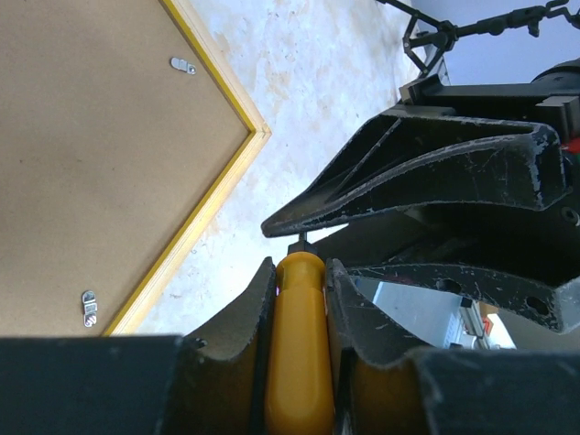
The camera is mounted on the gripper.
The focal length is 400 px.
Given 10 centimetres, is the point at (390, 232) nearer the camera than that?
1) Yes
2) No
2
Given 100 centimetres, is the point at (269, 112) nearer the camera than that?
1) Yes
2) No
1
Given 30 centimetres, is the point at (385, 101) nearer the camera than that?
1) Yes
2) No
2
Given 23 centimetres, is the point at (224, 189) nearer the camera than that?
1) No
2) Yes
1
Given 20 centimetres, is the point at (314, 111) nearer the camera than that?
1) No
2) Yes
1
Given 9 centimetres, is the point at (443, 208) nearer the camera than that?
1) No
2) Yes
1
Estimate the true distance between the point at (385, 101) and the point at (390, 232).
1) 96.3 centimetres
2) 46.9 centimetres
2
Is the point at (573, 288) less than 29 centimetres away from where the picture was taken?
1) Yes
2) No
1
